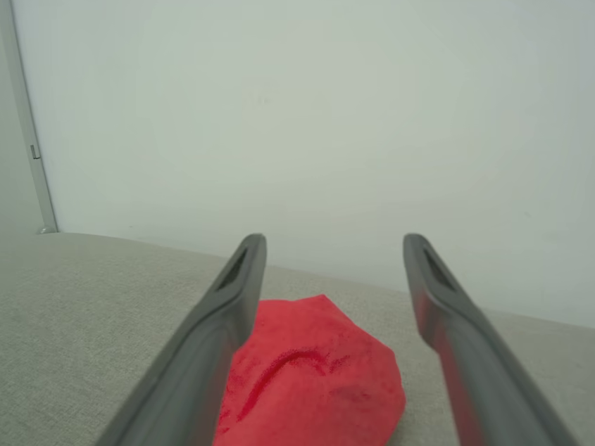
What's the camera's distance to the garment at (311,396)?
Answer: approx. 200 mm
If you measured from the camera, would the spot at (581,231) or the spot at (216,143) be closer?
Answer: the spot at (581,231)
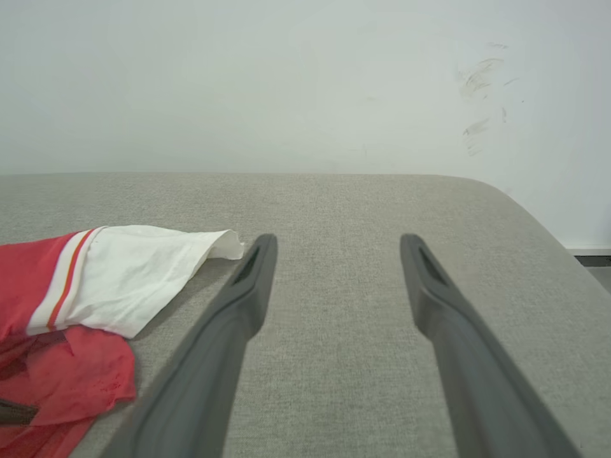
What's the camera's distance to the white wall at (311,83)?
Answer: approx. 537 mm
If you measured from the camera, would the spot at (373,102) or the spot at (386,280) be closer?
Answer: the spot at (386,280)
